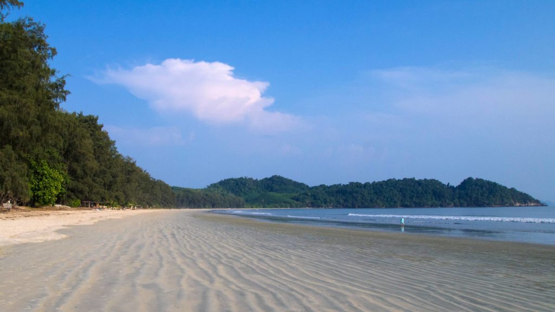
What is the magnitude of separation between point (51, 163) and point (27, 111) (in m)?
18.7

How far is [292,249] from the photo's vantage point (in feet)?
37.0

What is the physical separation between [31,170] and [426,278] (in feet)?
116

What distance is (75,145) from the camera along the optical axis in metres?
50.3

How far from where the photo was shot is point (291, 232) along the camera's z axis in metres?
19.9

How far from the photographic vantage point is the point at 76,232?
15359 millimetres

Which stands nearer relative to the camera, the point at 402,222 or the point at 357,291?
the point at 357,291

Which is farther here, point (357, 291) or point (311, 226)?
point (311, 226)

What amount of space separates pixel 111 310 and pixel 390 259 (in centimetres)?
718

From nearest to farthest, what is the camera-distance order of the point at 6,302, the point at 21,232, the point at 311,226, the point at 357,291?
the point at 6,302 < the point at 357,291 < the point at 21,232 < the point at 311,226

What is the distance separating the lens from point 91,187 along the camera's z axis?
57.5 meters

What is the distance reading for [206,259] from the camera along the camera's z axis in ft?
27.4

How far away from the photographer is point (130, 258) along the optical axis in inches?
324

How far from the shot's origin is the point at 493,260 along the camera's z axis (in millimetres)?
10539

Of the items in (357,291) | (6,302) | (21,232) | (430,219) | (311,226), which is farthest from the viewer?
(430,219)

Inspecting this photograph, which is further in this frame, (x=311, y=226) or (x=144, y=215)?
(x=144, y=215)

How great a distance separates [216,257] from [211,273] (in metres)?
2.28

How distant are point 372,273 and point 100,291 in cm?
471

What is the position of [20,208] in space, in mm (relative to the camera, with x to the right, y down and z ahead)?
(-22627, 4611, 33719)

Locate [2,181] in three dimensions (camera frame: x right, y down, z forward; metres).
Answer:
(-17.50, 1.61, 24.38)

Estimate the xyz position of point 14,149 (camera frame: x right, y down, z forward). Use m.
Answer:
(-18.04, -0.46, 26.22)

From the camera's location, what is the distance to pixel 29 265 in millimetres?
7105

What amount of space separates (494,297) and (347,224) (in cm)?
2802
